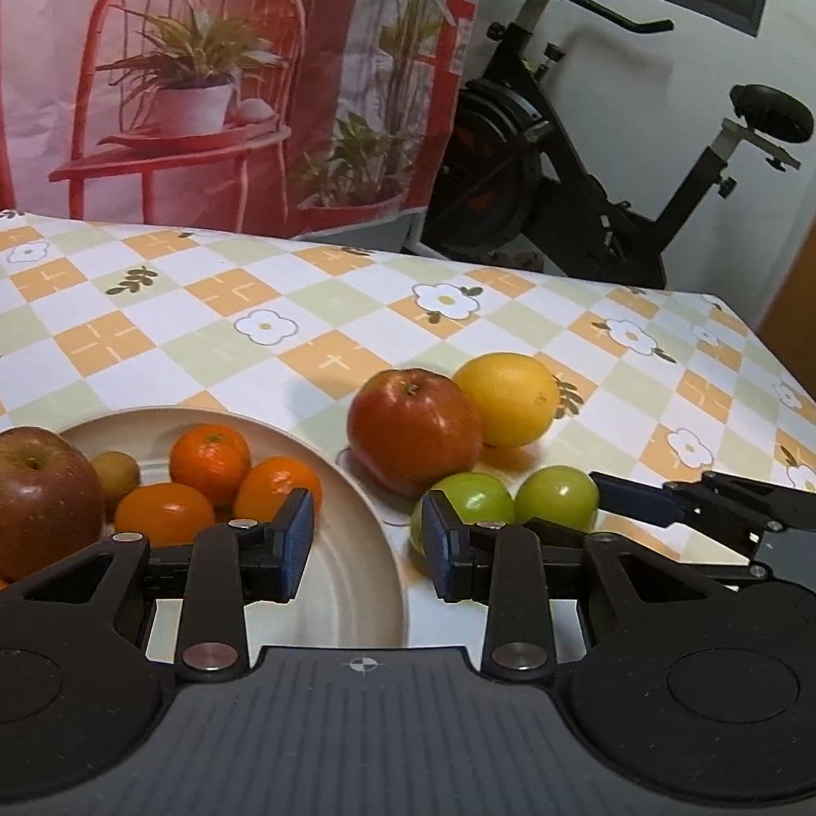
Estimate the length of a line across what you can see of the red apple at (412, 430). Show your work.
True span ~ 5.9 cm
Edges: (368, 469), (460, 389)
Span in the image = sqrt((460 - 368)**2 + (469 - 389)**2) = 122 px
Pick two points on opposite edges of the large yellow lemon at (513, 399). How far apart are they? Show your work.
True span ~ 5.4 cm
Edges: (491, 353), (534, 440)
Span in the image = sqrt((534 - 491)**2 + (440 - 353)**2) = 97 px
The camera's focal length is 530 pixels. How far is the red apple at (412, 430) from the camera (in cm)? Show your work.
Depth = focal length * true span / span in the image = 530 * 5.9 / 122 = 25.6 cm
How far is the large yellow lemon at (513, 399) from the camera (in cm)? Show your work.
Depth = focal length * true span / span in the image = 530 * 5.4 / 97 = 29.5 cm
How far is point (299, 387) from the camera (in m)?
0.320
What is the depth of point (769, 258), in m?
1.076
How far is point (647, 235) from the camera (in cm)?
106.2
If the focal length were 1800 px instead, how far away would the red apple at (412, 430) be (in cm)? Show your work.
Depth = focal length * true span / span in the image = 1800 * 5.9 / 122 = 87.0 cm
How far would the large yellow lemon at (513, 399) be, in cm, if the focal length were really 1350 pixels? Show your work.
Depth = focal length * true span / span in the image = 1350 * 5.4 / 97 = 75.2 cm
